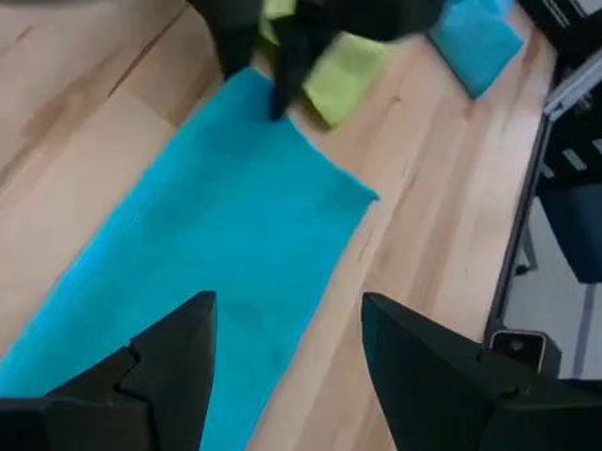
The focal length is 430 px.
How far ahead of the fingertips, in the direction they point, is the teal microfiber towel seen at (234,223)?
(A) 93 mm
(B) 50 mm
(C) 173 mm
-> C
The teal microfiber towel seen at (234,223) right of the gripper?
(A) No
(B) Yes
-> A
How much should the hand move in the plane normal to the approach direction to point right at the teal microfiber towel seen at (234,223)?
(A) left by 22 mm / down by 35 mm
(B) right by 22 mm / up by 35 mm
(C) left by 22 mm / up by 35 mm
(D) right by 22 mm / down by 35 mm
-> A
